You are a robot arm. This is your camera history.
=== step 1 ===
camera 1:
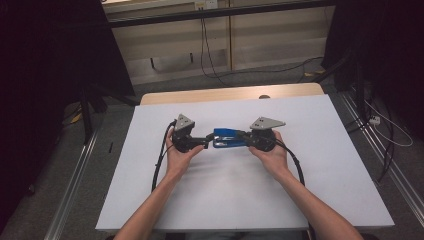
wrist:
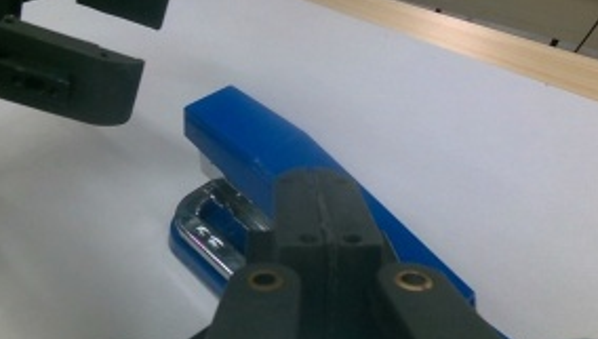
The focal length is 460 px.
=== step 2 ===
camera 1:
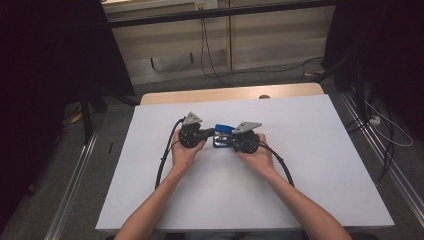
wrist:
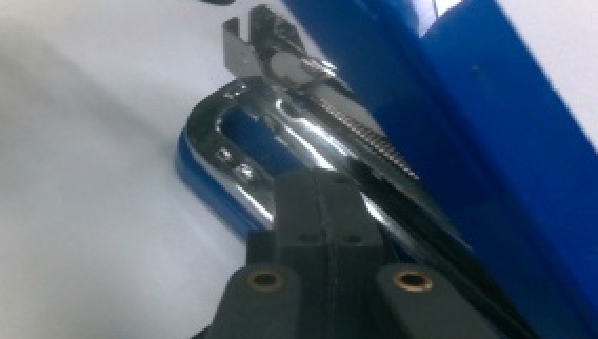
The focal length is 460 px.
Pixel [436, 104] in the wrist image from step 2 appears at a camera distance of 0.068 m.
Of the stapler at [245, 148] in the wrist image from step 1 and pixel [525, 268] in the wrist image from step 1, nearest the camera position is the stapler at [245, 148] in the wrist image from step 1.
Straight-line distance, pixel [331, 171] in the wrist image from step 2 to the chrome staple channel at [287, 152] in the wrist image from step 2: 0.018 m.
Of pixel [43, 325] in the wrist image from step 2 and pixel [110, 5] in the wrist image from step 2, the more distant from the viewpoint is pixel [110, 5] in the wrist image from step 2.
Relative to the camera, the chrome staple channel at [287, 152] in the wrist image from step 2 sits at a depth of 0.117 m.
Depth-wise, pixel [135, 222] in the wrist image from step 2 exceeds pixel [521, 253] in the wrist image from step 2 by 0.049 m.
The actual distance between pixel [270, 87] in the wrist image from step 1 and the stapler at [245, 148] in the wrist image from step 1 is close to 0.143 m.
